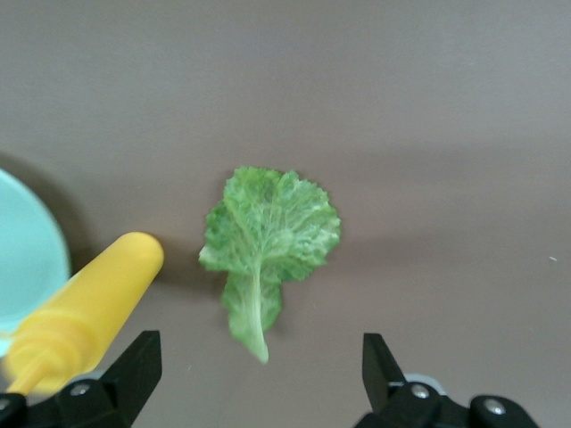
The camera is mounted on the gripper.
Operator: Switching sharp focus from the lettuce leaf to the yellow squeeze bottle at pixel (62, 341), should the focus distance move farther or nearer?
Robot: nearer
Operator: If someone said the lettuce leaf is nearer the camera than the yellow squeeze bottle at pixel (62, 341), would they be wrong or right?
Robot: wrong
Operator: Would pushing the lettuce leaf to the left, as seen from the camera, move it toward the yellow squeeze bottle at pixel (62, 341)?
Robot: yes
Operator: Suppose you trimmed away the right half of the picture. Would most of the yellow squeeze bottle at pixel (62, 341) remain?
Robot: yes
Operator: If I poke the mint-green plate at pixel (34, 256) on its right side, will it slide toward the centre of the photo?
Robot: no
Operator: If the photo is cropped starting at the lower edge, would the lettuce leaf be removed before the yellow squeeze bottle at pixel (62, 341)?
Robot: no
